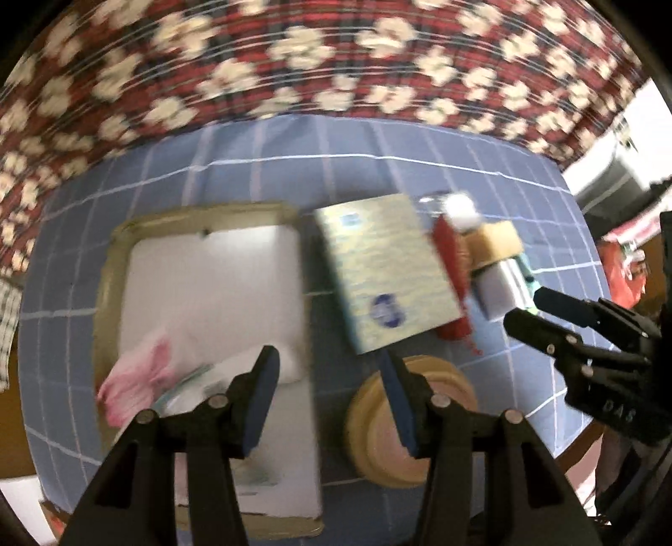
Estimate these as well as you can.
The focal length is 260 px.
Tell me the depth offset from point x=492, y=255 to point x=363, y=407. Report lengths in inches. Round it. Close to -2 inches.
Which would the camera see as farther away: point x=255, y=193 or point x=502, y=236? Probably point x=255, y=193.
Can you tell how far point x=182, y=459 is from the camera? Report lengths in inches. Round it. It's 6 inches away.
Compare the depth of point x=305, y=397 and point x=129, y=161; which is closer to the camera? I'd say point x=305, y=397.
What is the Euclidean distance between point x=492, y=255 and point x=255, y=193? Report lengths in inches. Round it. Approximately 11 inches.
